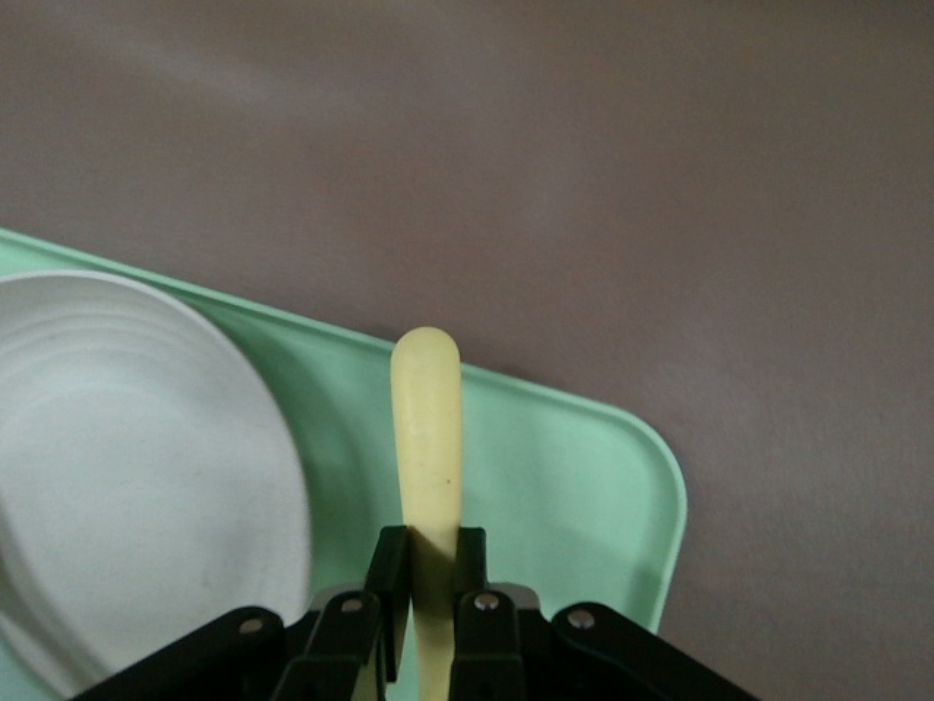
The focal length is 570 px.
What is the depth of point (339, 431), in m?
0.216
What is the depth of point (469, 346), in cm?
21.9
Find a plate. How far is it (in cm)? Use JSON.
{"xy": [156, 514], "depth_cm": 21.3}
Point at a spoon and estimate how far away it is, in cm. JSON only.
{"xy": [426, 358], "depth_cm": 15.7}
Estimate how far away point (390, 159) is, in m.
0.231
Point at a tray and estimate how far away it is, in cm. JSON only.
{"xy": [572, 485], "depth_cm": 20.6}
